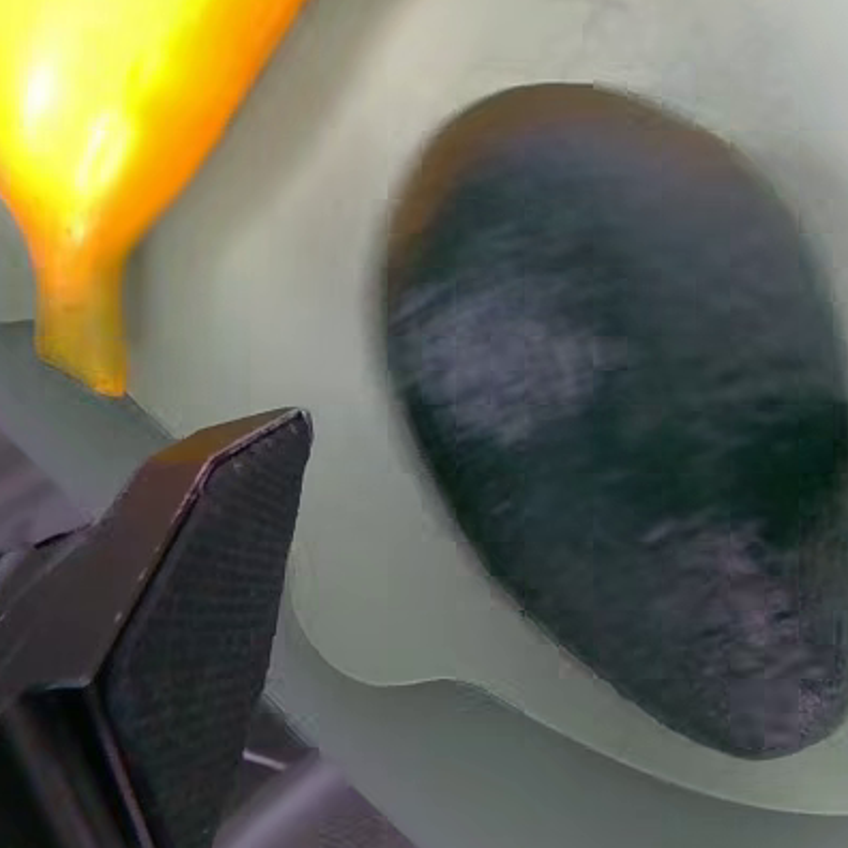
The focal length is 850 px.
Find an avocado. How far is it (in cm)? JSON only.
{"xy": [624, 414], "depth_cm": 8.7}
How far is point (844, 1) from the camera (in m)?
0.141
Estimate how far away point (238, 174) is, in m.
0.148
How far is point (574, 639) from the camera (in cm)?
9.9
